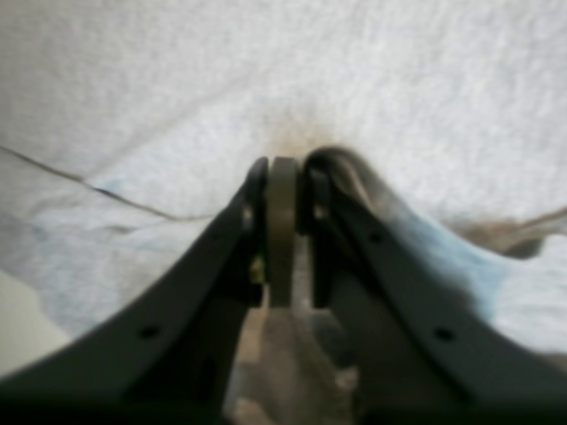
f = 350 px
lens-to-point at x=133, y=251 distance	7.5 inches
range to the point at x=426, y=294	2.6 inches
sensor-to-point at x=280, y=91 distance	5.8 inches
range the point at x=354, y=283 to the point at x=426, y=294	0.7 inches
the point at x=62, y=64 distance from lens	9.0 inches
estimated 3D distance, the point at x=133, y=251 to the point at x=280, y=91	4.6 inches
depth to the point at x=354, y=283	3.0 inches
